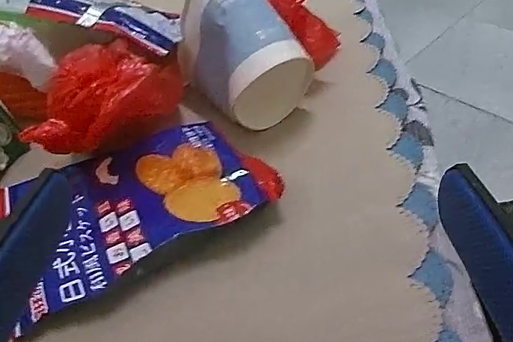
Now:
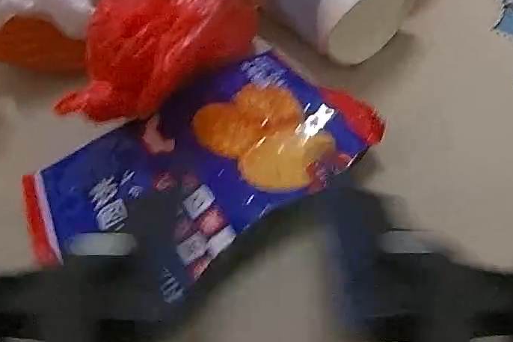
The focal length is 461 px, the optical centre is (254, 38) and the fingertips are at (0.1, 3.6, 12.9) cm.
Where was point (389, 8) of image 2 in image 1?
[287, 87]
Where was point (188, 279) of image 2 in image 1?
[111, 274]
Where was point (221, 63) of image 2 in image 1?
[153, 119]
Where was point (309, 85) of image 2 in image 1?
[232, 151]
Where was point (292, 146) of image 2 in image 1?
[209, 191]
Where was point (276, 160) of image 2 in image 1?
[194, 199]
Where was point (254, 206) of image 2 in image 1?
[171, 230]
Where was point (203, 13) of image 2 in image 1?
[139, 75]
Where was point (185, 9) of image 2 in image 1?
[126, 72]
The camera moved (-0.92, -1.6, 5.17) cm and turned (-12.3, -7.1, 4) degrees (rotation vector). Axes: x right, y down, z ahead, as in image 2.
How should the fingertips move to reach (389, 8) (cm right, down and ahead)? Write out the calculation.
In image 1: (287, 87)
Lens distortion: too large to triangulate
Estimated depth ≈ 18.2 cm
Right of the camera ≈ 5.5 cm
Down from the camera ≈ -1.2 cm
Offset = (right, down, depth) − fingertips = (5.5, -1.2, 18.2) − (0.1, 3.6, 12.9) = (5.4, -4.8, 5.3) cm
Is that point where the fingertips would close? no
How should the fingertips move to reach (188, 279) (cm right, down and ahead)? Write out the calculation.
In image 1: (111, 274)
Lens distortion: too large to triangulate
Estimated depth ≈ 12.4 cm
Right of the camera ≈ -2.0 cm
Down from the camera ≈ 7.2 cm
Offset = (right, down, depth) − fingertips = (-2.0, 7.2, 12.4) − (0.1, 3.6, 12.9) = (-2.1, 3.6, -0.5) cm
Is that point where the fingertips would close? no
